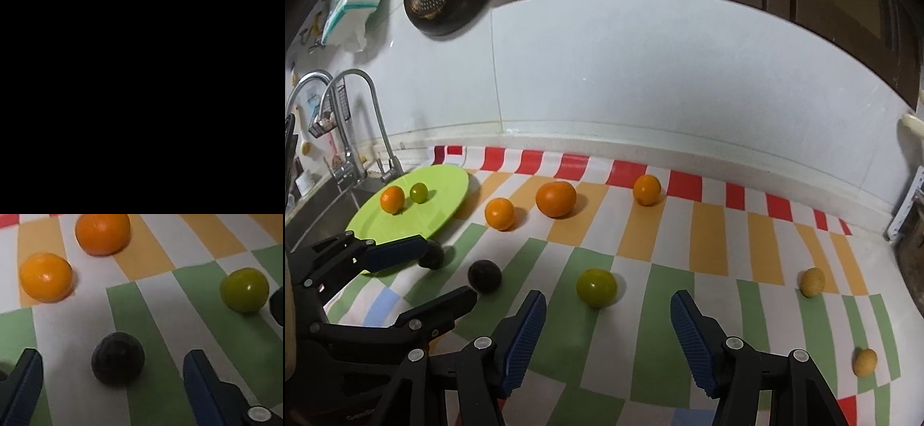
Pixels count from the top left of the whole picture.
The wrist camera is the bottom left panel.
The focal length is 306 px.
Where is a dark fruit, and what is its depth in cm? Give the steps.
Pixel: (116, 358)
Edge pixels: (100, 382), (136, 339)
Apparent size = √((136 − 100)² + (382 − 339)²) = 56 px
Real size ≈ 2.8 cm
Distance from the camera = focal length × real size / apparent size = 306 × 2.8 / 56 = 15.3 cm
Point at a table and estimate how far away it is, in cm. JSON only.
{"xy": [157, 418], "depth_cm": 13.8}
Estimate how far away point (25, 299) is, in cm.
20.5
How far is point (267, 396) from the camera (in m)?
0.14
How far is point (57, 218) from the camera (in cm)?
27.8
